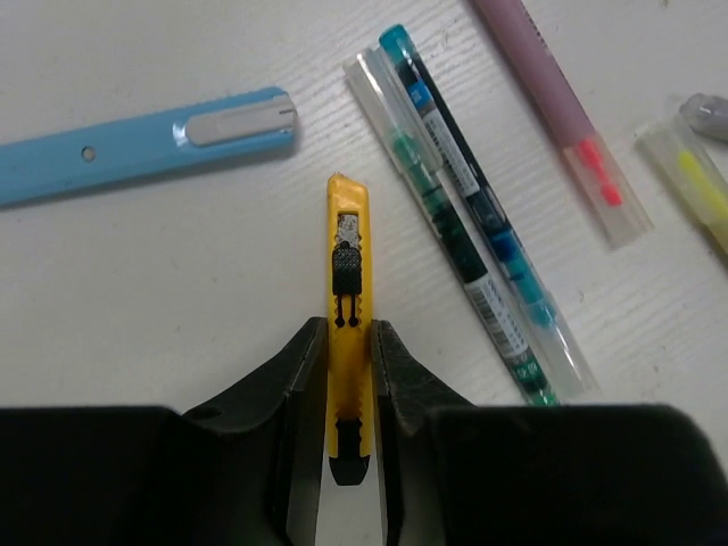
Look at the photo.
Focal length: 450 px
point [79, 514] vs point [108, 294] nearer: Point [79, 514].
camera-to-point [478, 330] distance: 6.3 inches.
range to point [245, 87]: 5.9 inches.
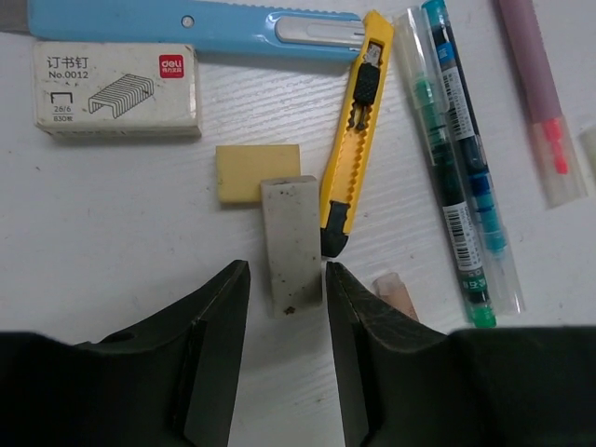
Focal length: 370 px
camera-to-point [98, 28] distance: 5.2 inches.
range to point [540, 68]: 6.1 inches.
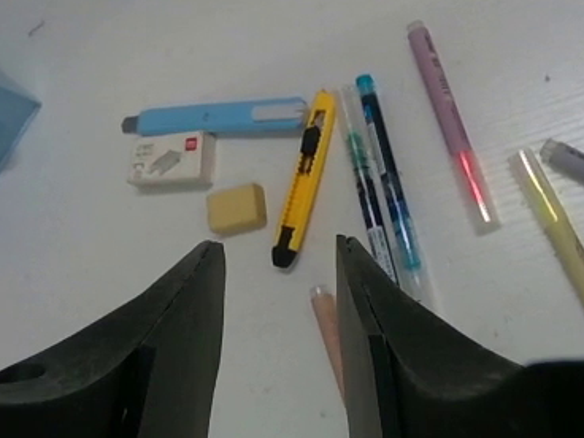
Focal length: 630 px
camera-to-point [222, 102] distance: 15.4 inches.
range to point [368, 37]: 14.0 inches.
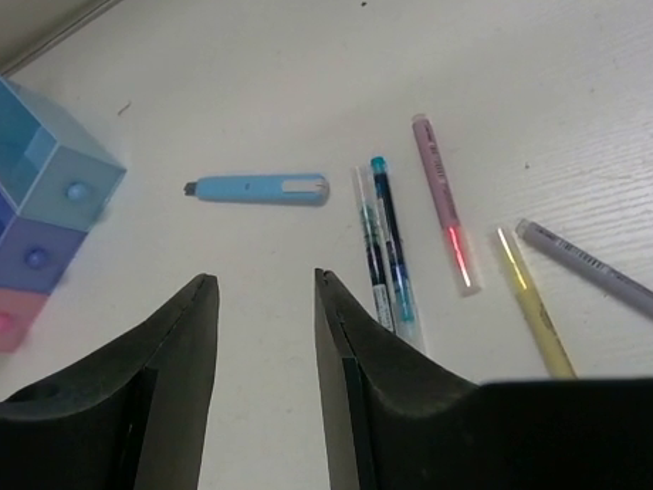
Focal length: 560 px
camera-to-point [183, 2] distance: 20.7 inches.
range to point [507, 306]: 12.9 inches.
